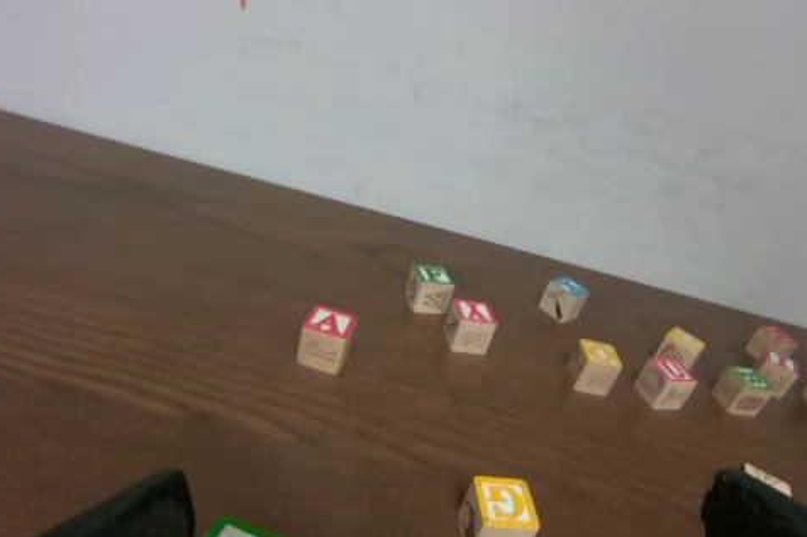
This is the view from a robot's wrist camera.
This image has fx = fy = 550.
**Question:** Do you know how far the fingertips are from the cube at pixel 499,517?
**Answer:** 192 mm away.

